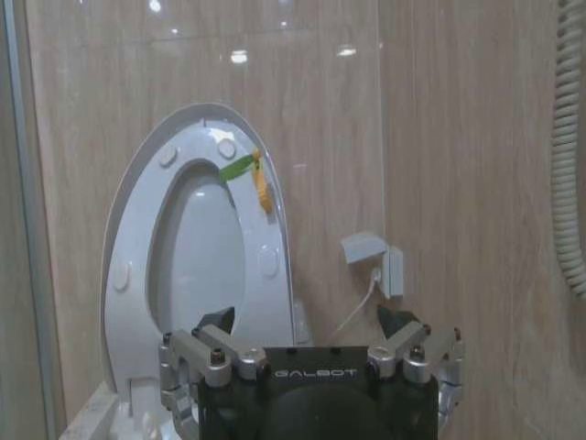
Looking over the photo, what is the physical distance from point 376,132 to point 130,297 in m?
0.757

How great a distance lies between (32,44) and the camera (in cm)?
90.1

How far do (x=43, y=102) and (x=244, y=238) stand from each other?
808 millimetres

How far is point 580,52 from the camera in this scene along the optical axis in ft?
0.910

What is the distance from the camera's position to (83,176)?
92.7 cm

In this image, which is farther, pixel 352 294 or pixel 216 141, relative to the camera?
pixel 352 294

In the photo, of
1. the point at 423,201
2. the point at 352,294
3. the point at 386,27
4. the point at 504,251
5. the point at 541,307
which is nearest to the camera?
the point at 541,307

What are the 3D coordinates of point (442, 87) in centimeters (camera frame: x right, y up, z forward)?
(28.6, 19.2, 56.3)

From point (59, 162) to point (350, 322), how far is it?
3.256 feet

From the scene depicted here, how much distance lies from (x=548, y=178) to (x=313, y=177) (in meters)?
0.649

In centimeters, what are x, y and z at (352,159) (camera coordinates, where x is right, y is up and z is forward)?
(18.8, 14.9, 94.0)

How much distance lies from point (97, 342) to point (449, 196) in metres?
1.058

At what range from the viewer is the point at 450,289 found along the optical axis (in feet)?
1.861

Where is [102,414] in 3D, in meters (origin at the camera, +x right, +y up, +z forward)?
(-0.408, -0.310, 0.622)

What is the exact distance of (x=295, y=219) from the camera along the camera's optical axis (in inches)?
37.36

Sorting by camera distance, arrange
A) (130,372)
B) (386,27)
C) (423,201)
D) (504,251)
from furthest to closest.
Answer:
(386,27) > (423,201) > (130,372) > (504,251)

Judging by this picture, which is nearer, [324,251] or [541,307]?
[541,307]

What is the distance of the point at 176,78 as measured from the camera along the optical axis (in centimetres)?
90.8

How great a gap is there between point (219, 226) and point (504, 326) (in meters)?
0.537

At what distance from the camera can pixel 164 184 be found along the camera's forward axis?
2.052 feet

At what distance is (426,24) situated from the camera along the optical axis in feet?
2.031

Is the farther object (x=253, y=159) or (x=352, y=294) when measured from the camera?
(x=352, y=294)

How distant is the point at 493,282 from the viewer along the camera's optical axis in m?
0.440
